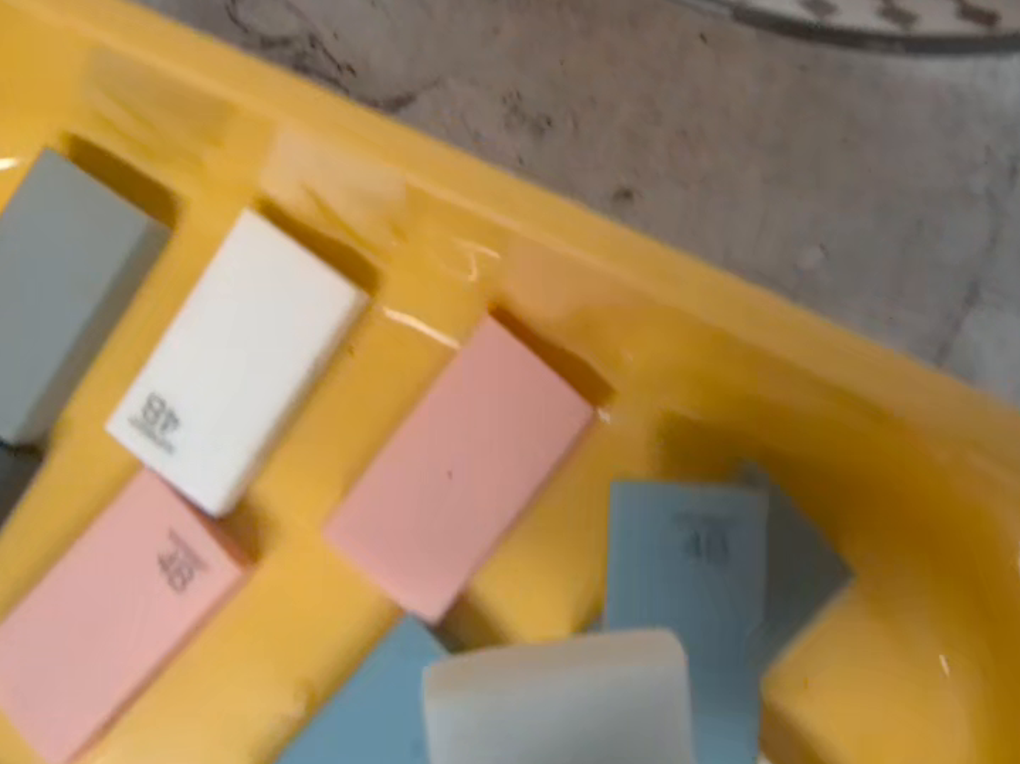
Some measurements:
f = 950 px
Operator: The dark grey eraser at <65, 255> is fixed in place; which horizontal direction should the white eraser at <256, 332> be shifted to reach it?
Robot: left
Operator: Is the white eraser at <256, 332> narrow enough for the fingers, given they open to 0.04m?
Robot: Yes
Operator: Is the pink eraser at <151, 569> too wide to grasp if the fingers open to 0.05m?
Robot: No
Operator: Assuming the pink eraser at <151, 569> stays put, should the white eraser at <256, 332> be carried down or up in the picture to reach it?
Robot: down
